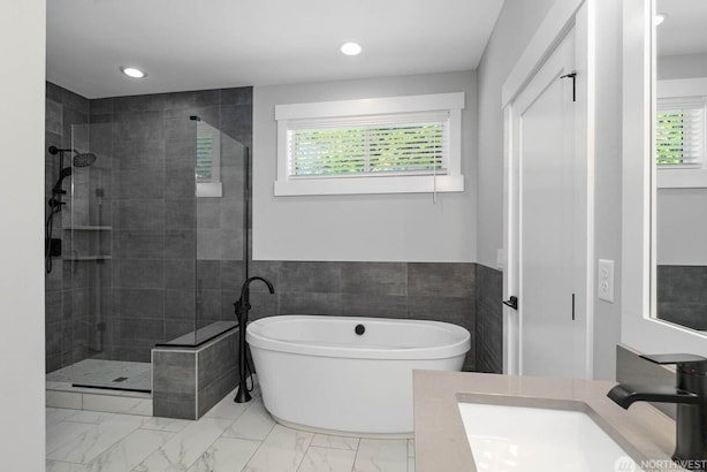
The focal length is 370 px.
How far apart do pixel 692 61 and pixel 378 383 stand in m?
1.92

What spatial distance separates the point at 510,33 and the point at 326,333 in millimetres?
2330

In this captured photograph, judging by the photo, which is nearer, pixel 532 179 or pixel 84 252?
pixel 532 179

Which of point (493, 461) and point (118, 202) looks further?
point (118, 202)

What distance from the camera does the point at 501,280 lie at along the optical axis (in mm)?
2155

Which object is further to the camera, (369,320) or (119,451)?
(369,320)

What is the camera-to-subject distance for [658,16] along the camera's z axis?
84 cm

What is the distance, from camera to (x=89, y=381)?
2.73 m

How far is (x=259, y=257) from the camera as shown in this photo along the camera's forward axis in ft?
10.6

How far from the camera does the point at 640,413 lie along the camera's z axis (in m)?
0.77

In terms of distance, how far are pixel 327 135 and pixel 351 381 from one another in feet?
6.60

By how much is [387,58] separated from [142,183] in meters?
2.20

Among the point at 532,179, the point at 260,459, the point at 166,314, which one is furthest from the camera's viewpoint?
the point at 166,314

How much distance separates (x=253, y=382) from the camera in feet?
9.79

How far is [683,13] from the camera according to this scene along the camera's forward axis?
2.54 feet

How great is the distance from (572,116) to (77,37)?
2973 millimetres

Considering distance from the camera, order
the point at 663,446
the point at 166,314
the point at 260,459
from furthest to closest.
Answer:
the point at 166,314, the point at 260,459, the point at 663,446

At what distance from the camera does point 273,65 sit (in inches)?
113

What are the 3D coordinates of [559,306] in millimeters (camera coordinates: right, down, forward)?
(767, 265, 1388)

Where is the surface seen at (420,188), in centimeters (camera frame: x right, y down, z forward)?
(54, -38, 299)

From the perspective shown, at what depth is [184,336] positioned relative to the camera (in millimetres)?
2663

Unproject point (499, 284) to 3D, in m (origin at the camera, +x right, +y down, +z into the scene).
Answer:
(0.86, 0.29, 2.20)

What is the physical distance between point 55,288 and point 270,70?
2.44m
